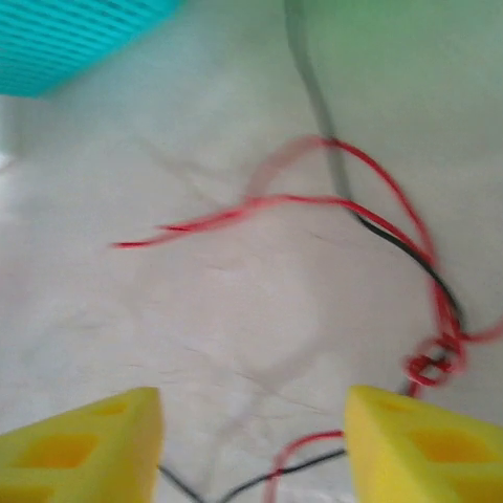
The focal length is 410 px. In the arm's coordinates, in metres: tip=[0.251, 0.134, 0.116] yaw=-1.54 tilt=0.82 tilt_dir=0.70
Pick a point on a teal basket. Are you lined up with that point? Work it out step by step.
Teal basket: pixel (16, 47)
Spot straight below the gripper: (387, 362)
Error right in the image ~ -0.200 m
Error up in the image ~ 0.193 m
Image right, in the arm's axes = (cos(yaw), sin(yaw)) = (cos(-1.54), sin(-1.54)) = (0.031, -1.000)
Image up, in the arm's axes = (-sin(yaw), cos(yaw)) = (1.000, 0.031)
Move = error right * image right + error up * image up = -0.200 * (0.031, -1.000) + 0.193 * (1.000, 0.031) = (0.187, 0.206) m
New position = tip + move = (0.251, 0.134) + (0.187, 0.206) = (0.438, 0.340) m
Length of the move = sqrt(0.187**2 + 0.206**2) = 0.278 m
Lined up (within 0.02 m)? 0.278 >= 0.02, so no
